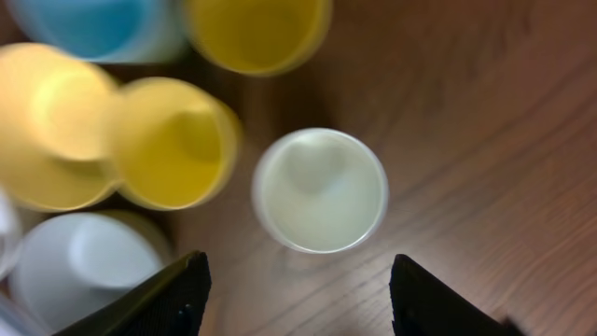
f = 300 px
up/down move to align with the yellow cup @ (257, 36) (tool frame): up 66mm
lateral correction for the yellow bowl @ (59, 90): left 197mm
the blue cup @ (106, 31) vertical offset from gripper line, end-effector frame: up 70mm
the blue cup @ (106, 31) L/R of the fingertips: left
sideways move to the yellow cup @ (257, 36): left 31mm
Up/down to aim the gripper at the yellow bowl @ (59, 90) (camera frame): up
forward gap from fingertips along the approach axis to the yellow cup @ (257, 36): 185mm
